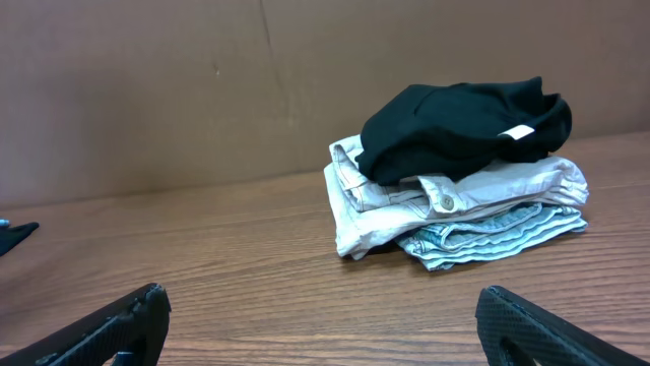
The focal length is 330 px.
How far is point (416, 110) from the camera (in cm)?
38.7
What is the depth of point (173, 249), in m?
0.486
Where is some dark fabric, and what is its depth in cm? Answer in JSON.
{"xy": [23, 232], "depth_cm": 61.8}
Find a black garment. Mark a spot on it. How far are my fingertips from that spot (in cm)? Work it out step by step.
Where the fingertips would meet: at (321, 302), depth: about 9.5 cm
Black garment: at (430, 135), depth: about 33.0 cm
Forward = object depth - fingertip depth = 33.0 - 9.5 = 23.5 cm
Right of the fingertips: about 10.8 cm
Down from the fingertips: about -8.1 cm
Straight-line distance = sqrt(forward^2 + right^2 + down^2) = sqrt(23.5^2 + 10.8^2 + (-8.1)^2) = 27.1 cm
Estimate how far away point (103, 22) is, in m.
0.534
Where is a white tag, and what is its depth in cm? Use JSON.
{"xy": [520, 131], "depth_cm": 32.3}
